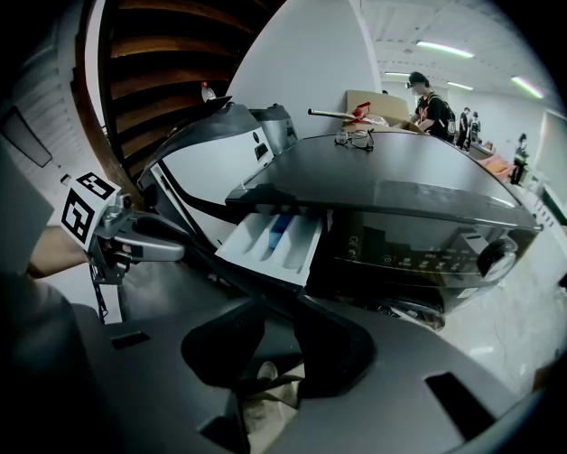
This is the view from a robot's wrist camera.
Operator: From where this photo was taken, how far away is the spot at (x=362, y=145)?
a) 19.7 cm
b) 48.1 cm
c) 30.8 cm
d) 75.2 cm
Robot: c)
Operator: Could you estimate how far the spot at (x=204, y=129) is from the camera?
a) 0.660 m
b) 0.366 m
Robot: b)
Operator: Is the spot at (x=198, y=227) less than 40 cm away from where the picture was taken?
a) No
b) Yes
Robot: a)
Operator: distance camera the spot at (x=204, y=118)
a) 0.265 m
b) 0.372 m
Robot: b)
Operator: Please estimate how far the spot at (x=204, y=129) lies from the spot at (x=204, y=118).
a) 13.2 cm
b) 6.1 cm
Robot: b)
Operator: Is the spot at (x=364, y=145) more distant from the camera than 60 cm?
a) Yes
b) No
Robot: b)
